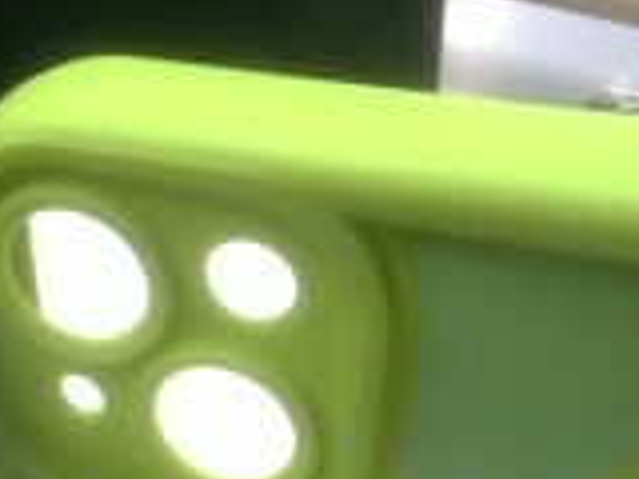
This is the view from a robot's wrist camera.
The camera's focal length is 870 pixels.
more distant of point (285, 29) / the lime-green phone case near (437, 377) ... point (285, 29)
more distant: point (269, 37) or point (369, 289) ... point (269, 37)
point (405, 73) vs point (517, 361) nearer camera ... point (517, 361)
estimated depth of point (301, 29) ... 153 centimetres
